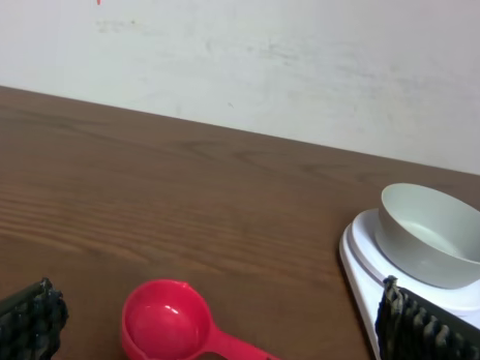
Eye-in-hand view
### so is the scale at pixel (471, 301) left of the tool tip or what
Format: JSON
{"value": false}

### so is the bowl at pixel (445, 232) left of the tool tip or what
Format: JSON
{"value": false}

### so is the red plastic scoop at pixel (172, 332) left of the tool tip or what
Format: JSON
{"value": true}

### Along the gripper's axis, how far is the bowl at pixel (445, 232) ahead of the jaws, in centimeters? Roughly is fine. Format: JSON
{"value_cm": 24}

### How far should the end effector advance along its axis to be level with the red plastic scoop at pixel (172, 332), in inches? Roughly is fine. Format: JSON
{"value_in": 4}

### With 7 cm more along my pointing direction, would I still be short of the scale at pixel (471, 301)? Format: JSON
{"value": true}

